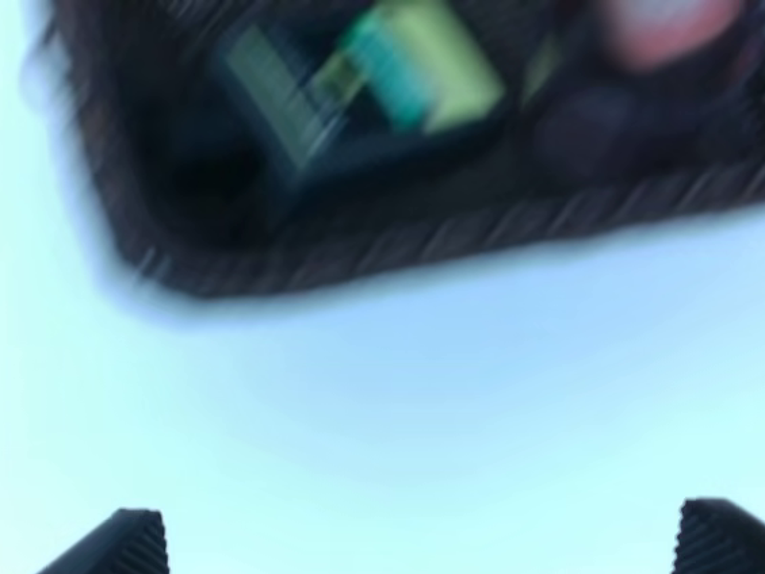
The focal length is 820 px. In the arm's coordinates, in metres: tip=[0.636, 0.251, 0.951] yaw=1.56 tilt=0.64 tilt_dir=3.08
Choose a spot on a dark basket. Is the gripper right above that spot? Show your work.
Dark basket: pixel (408, 232)
Where the gripper would land: (389, 524)
Gap right in the image ≈ 0.008 m
Gap up in the image ≈ 0.112 m
Image right, in the arm's axes = (cos(yaw), sin(yaw)) = (cos(1.56), sin(1.56)) = (0.011, 1.000)
Image up, in the arm's axes = (-sin(yaw), cos(yaw)) = (-1.000, 0.011)
Move = gap right × image right + gap up × image up = 0.008 × (0.011, 1.000) + 0.112 × (-1.000, 0.011) = (-0.112, 0.009) m
Target = tip + move = (0.636, 0.251) + (-0.112, 0.009) = (0.524, 0.260) m
Distance to move = √((-0.112)² + 0.009²) = 0.112 m
Lined up (within 0.02 m)? 0.112 ≥ 0.02, so no
